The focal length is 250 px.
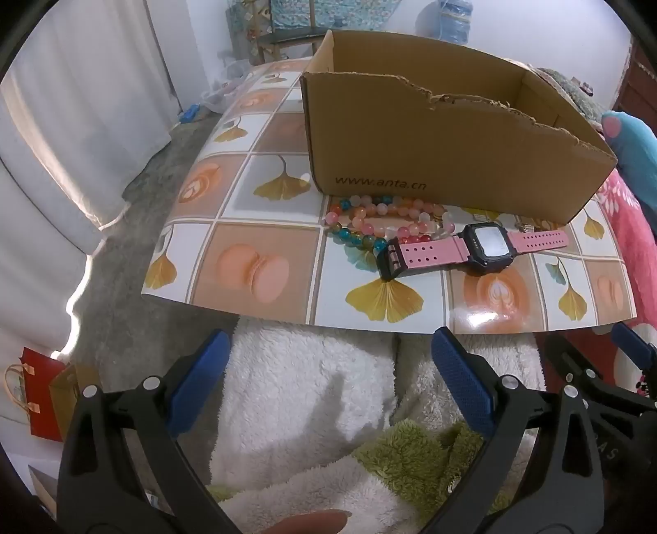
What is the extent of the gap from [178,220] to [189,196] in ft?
0.109

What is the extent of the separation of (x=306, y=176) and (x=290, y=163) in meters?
0.028

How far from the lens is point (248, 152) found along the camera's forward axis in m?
0.262

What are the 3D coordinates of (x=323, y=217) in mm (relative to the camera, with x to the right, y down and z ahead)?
(-6, -37, 211)

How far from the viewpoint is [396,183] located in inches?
7.79

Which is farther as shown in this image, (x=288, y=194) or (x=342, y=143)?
(x=288, y=194)

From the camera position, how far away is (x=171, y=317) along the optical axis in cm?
63.8

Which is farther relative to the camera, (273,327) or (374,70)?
(374,70)

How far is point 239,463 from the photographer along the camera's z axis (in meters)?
0.140

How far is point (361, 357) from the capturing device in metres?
0.183

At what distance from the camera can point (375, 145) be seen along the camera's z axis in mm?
167

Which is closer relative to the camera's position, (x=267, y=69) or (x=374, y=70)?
(x=374, y=70)

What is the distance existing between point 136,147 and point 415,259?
1430 mm

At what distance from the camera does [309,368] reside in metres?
0.175

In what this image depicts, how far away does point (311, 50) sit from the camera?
1.284m

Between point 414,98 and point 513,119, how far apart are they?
7.7 centimetres

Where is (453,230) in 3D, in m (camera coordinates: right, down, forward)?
(0.106, -0.028, 0.199)

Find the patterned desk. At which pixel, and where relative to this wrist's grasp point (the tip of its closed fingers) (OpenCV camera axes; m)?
(255,262), offset (-0.059, -0.034, 0.062)
